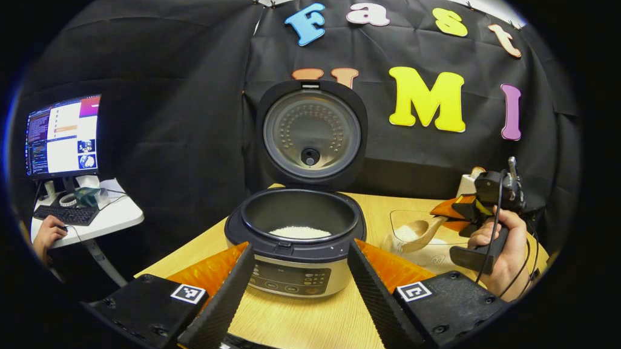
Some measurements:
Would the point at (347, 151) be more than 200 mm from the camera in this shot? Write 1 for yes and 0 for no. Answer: 1
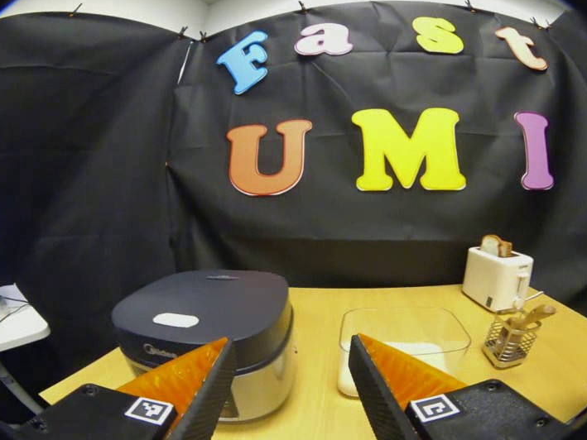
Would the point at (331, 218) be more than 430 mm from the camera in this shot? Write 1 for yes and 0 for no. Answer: 1
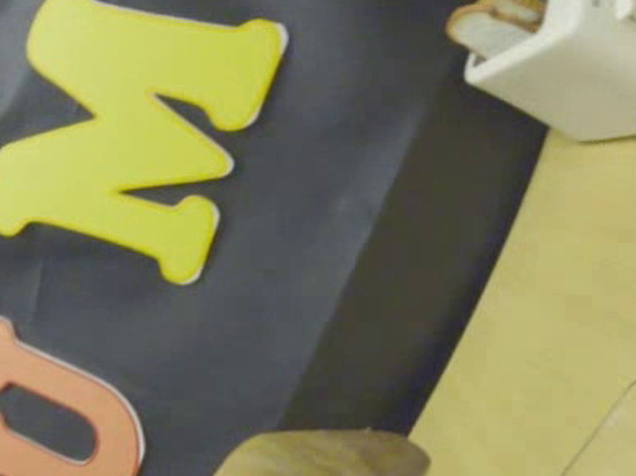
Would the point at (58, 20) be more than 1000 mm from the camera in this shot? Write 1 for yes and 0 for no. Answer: 0
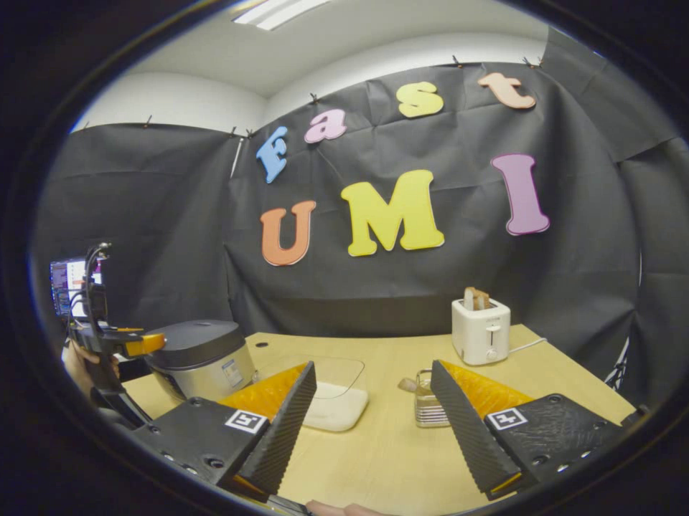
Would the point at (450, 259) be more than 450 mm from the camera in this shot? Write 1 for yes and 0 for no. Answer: 1
